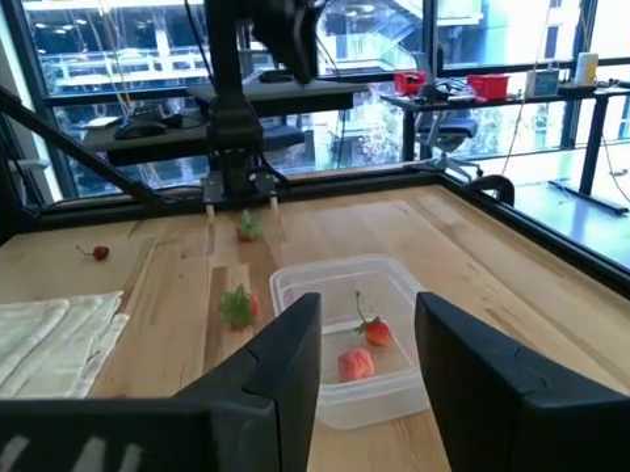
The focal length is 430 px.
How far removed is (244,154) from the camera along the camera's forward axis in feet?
2.38

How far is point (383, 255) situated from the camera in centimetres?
54.6

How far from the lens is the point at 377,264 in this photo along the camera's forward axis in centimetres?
51.8

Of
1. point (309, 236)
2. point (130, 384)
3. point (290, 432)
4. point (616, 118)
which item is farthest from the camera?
point (616, 118)

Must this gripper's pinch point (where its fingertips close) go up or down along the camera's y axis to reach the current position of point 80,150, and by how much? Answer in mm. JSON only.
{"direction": "up", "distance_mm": 157}

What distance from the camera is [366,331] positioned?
39.5 cm

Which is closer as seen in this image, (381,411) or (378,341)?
(381,411)

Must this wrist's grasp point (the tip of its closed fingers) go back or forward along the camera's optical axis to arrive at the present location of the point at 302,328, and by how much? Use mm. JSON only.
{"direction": "back", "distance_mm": 26}

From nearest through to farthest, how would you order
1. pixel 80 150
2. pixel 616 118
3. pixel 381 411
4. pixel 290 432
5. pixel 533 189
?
pixel 290 432 → pixel 381 411 → pixel 80 150 → pixel 533 189 → pixel 616 118

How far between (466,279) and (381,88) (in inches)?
125.93

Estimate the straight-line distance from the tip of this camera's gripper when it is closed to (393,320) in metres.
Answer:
0.32

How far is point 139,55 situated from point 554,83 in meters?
2.85

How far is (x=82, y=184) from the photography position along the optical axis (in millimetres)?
3269

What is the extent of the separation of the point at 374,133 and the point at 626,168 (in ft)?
6.92

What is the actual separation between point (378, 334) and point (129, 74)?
11.379 ft

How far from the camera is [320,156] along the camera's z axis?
339.2 cm

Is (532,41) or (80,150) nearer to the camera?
(80,150)

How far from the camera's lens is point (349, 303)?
0.45 meters

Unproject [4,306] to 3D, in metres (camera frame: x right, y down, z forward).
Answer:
(-0.322, 0.073, 0.452)

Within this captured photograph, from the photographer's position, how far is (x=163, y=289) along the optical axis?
503 millimetres

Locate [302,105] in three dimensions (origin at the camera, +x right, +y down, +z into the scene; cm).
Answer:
(-3.4, -37.4, 122.5)

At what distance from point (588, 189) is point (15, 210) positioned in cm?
333.1

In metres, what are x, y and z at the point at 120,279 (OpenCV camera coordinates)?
(-0.238, 0.054, 0.530)

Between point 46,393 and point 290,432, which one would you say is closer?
point 290,432

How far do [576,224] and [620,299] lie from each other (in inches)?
98.17

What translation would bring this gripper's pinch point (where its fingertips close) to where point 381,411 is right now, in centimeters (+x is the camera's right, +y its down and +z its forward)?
(3.4, 11.1, 20.4)

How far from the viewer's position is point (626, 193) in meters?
2.92
